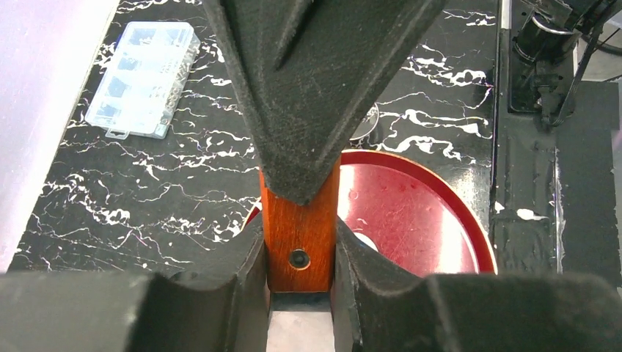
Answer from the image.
- How much further away from here is the spot at pixel 17,138 than the spot at pixel 285,275? Use cm. Roughly is fine. Answer in JSON.
- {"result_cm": 42}
- How much further away from here is the spot at pixel 205,110 than the spot at pixel 337,307? Use cm. Roughly is fine. Answer in JSON.
- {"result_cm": 42}
- How much further away from here is the spot at pixel 45,229 than the spot at pixel 554,191? Use cm. Roughly is fine. Answer in JSON.
- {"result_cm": 16}
- Depth to the spot at pixel 438,257, please. Use cm. Roughly is fine. Answer in JSON.
- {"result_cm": 37}
- How far apart are the spot at pixel 205,110 and the spot at pixel 285,275 in real space, point to point? Use cm. Roughly is fine. Answer in JSON.
- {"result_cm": 46}
